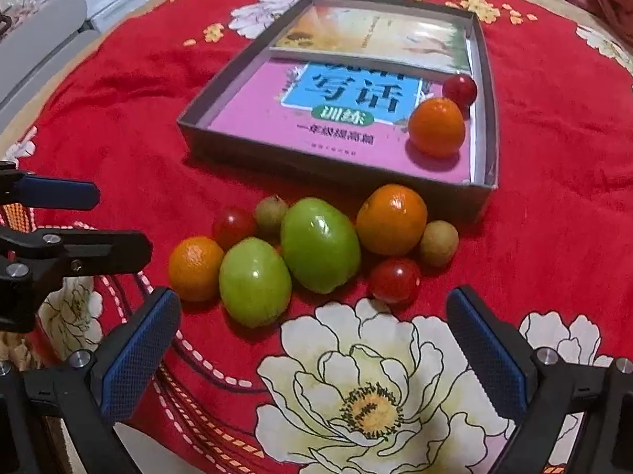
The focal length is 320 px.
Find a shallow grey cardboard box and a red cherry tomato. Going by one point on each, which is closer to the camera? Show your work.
Shallow grey cardboard box: pixel (486, 121), depth ≈ 22.0 cm
Red cherry tomato: pixel (394, 279), depth ≈ 16.5 cm
Comparison: 16.5 < 22.0
Answer: red cherry tomato
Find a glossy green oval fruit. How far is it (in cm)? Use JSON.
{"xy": [255, 289], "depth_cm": 15.9}
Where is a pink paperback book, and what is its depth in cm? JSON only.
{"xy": [266, 111], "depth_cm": 26.6}
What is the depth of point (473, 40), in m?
0.31
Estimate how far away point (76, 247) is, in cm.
9.4
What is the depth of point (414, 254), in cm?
18.1
